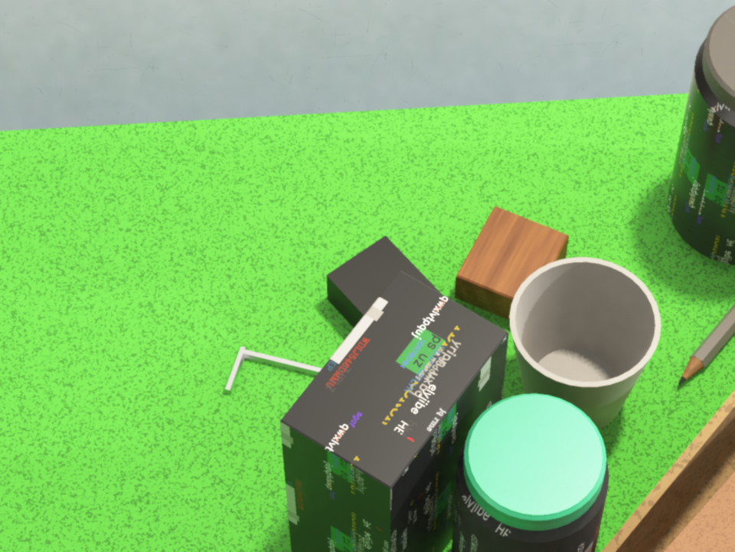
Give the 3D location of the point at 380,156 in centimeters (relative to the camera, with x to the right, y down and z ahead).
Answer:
(0.8, -7.2, 126.2)

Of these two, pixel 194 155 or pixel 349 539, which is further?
pixel 194 155

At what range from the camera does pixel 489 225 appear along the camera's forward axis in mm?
1205

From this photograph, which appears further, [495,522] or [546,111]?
[546,111]

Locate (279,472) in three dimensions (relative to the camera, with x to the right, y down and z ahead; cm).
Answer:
(-4.9, 10.8, 114.9)

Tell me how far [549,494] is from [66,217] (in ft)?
1.280

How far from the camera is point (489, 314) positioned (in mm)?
1202

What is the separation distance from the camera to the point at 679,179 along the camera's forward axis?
119.4 cm

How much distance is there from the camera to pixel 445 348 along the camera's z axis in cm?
100.5

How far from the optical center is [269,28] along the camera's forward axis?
5.238 ft

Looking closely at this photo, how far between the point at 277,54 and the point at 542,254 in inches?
19.22

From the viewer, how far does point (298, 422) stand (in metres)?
0.984

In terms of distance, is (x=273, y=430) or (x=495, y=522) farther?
(x=273, y=430)

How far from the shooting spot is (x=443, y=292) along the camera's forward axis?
3.971 ft

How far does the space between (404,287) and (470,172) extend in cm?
24.6

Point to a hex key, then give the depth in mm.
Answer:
(264,359), 1183 mm

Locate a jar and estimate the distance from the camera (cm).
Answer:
(530, 479), 99.2 cm

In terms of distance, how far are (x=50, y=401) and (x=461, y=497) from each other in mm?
278

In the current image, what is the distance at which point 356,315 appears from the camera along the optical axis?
118.2 centimetres
